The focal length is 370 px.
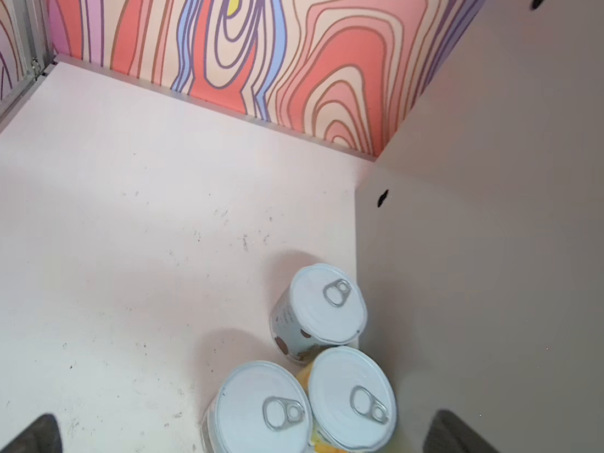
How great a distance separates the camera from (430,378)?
292 millimetres

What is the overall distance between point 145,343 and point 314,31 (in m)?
0.424

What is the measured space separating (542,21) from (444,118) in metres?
0.101

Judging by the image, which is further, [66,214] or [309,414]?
[66,214]

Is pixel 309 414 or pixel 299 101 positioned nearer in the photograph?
pixel 309 414

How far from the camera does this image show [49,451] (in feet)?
0.271

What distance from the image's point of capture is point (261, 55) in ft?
1.728

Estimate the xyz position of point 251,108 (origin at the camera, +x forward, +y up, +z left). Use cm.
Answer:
(58.2, 17.6, 8.3)

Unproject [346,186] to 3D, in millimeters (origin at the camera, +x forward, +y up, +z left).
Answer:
(548, 54, -60)

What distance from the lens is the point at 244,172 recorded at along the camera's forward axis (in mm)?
489

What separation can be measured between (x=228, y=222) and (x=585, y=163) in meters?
0.316

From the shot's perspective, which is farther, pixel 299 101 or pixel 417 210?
pixel 299 101

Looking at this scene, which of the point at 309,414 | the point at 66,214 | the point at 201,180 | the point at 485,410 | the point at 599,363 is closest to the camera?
the point at 599,363

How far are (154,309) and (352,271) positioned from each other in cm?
23.7

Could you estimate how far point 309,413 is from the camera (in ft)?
0.938

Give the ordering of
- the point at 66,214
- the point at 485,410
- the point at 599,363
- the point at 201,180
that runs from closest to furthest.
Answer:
the point at 599,363 < the point at 485,410 < the point at 66,214 < the point at 201,180

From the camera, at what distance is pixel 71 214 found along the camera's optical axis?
361 mm

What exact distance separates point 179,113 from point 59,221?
23.0 centimetres

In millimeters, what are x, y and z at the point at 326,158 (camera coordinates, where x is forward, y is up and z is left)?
(569, 96, -32)

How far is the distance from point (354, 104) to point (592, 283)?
43.0 centimetres

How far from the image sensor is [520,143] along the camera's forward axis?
0.916ft

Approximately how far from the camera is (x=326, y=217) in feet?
1.637

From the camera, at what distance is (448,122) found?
0.371m
